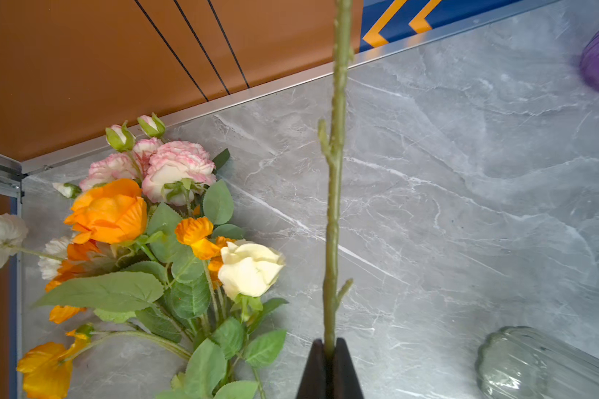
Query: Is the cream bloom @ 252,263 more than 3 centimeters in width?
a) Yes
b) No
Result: a
